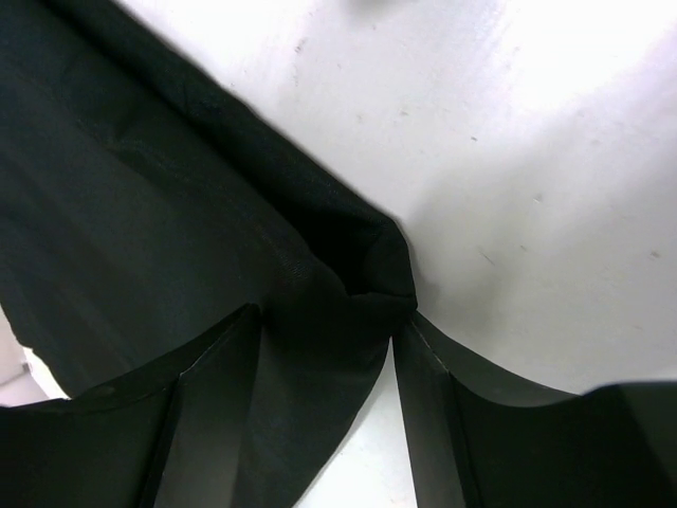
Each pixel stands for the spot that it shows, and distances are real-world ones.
Input: Estimate the distance that separates pixel (270, 246) and pixel (385, 65). Roughly is fine. Say it as you would aloud.
Output: seven centimetres
Input: Please estimate how far pixel (601, 373) lies from pixel (625, 266). Roughly is fine. Say it as you would aloud.
Output: three centimetres
Input: Which is more close to camera, pixel (455, 85) or pixel (158, 238)?
Output: pixel (455, 85)
Input: Along the viewing direction, how far away is pixel (625, 266)? Roughly is fine. Say it as you would aloud.
Output: ten centimetres
Input: From where this photo was taken, how far away is pixel (270, 246)? Roughly is fine. Say it as you would aloud.
Output: fourteen centimetres
